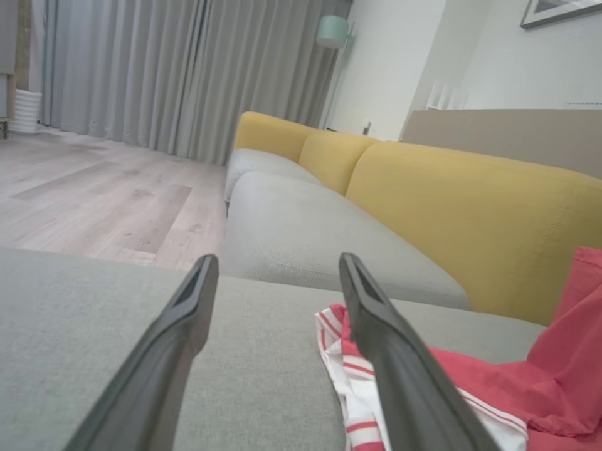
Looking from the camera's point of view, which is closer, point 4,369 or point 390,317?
point 390,317

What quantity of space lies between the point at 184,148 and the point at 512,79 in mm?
3009

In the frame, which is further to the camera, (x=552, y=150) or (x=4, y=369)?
(x=552, y=150)

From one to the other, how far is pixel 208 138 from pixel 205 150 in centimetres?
13.2

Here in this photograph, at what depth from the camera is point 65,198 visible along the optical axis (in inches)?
56.12

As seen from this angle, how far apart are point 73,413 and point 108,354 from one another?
5.5cm

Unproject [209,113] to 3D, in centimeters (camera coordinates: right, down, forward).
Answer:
(-102.6, -125.7, 338.3)

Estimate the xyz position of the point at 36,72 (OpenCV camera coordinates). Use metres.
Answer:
(-2.652, -1.549, 2.834)

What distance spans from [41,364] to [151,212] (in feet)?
4.92

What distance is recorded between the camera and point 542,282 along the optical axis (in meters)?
0.71

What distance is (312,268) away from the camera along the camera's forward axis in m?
0.63

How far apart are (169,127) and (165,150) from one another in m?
0.26

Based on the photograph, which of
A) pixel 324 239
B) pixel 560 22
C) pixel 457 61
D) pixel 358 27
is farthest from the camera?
pixel 358 27

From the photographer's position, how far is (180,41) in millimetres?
3116

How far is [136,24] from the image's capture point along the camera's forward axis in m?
2.98

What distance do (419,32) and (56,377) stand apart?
7.777 feet

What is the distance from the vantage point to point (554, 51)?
1.39 metres

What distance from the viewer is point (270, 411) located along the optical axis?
22.4 cm

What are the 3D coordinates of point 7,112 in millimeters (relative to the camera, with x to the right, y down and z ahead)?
(-2192, -858, 2077)

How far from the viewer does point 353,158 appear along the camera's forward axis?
1.75 meters

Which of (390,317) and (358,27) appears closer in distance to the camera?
(390,317)

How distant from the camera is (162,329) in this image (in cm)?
6.8

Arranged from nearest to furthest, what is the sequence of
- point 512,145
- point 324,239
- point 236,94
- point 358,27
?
point 324,239
point 512,145
point 358,27
point 236,94
